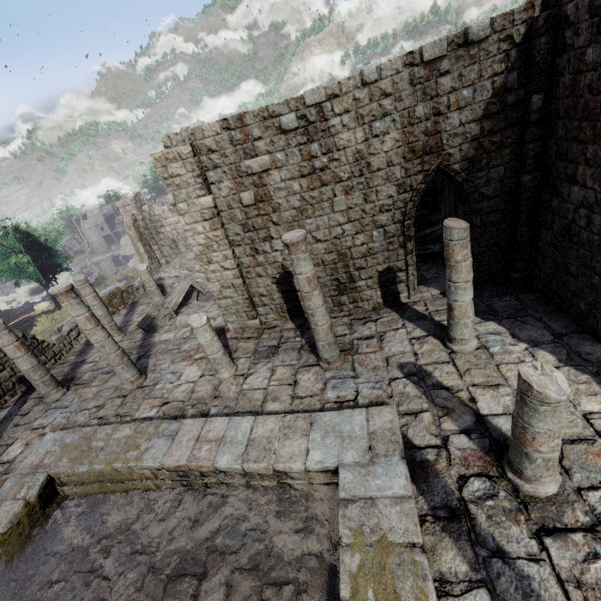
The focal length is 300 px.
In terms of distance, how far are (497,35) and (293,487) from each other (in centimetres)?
1106

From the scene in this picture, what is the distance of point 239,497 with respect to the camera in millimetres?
6277

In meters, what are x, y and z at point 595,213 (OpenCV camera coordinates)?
(6.05, -1.78, 6.16)

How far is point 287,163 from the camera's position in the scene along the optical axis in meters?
8.84

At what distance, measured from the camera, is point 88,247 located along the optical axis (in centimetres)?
7494

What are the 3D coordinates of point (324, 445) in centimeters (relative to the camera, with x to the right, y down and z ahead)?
(49, 296, 612)

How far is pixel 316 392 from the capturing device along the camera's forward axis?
7902mm

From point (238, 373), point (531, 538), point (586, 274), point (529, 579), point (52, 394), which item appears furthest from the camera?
point (52, 394)

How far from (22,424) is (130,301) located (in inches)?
371

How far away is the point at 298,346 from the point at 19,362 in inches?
372

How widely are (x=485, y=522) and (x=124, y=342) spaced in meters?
14.4

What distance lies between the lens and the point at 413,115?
7.89 meters

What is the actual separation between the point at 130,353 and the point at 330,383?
30.3ft

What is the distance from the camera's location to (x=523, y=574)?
13.2 ft

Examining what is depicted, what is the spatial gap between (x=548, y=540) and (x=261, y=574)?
441 cm

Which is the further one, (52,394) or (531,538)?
(52,394)

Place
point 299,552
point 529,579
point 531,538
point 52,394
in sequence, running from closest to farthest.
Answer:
point 529,579
point 531,538
point 299,552
point 52,394

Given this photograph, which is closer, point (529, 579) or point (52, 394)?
point (529, 579)

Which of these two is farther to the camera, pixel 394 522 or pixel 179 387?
pixel 179 387

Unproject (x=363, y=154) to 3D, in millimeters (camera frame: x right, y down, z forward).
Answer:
(1793, -4130, 8500)

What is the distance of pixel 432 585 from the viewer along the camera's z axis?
3.93 m

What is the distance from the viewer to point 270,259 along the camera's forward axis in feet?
34.1

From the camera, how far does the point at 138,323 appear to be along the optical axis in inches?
550
